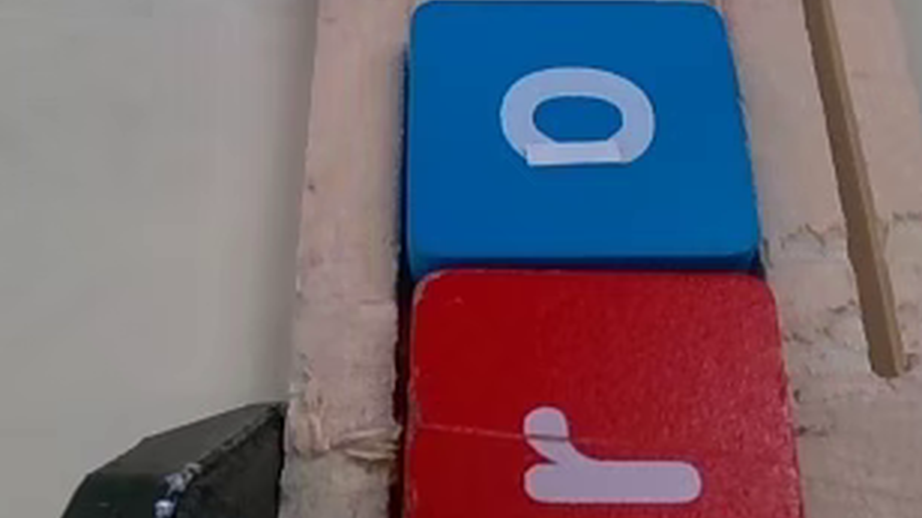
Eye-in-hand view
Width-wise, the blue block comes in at three centimetres.
